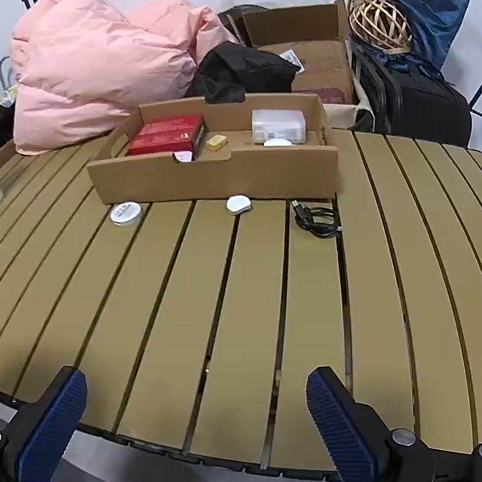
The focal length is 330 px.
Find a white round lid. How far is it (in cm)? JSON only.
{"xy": [126, 211], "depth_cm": 39.9}
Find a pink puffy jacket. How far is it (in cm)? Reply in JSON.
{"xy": [87, 62], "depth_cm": 48.2}
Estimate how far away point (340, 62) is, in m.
0.535
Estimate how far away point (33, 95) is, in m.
0.536
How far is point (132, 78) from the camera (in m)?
0.501
